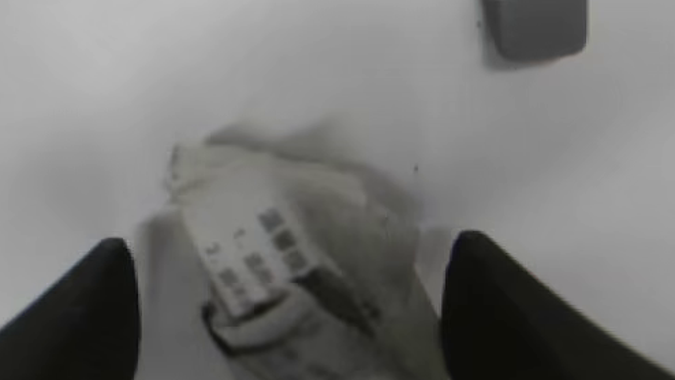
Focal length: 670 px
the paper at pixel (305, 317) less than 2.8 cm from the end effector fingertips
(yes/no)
yes
